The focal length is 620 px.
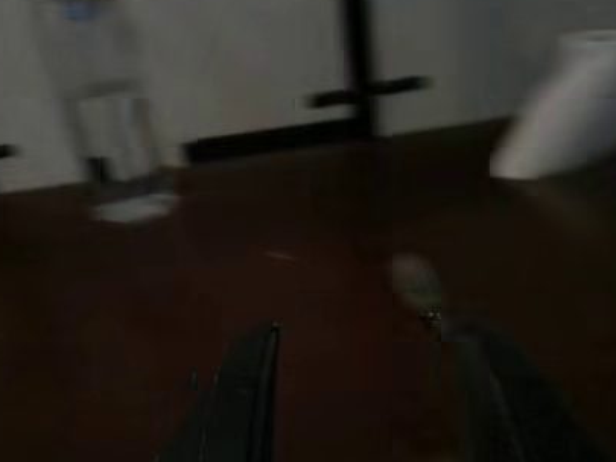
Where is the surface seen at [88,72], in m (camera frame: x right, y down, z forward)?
(-0.187, -0.135, 0.528)

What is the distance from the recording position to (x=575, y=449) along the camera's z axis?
0.07m

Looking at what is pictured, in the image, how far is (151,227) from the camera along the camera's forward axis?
547mm

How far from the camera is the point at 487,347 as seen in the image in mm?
95

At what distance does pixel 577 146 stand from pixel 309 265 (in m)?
0.29

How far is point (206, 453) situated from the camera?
7.2 cm

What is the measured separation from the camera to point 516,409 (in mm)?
80

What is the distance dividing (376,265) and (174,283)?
0.14 m

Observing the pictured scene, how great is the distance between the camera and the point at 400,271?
16.55 inches

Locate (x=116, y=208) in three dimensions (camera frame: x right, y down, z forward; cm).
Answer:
(-18.0, -2.1, 57.6)

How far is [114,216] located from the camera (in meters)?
0.57

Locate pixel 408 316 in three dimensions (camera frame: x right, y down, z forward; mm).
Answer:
(59, 51, 366)

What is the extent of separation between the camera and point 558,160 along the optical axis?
1.844 feet

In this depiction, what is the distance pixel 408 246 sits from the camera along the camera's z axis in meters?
0.45
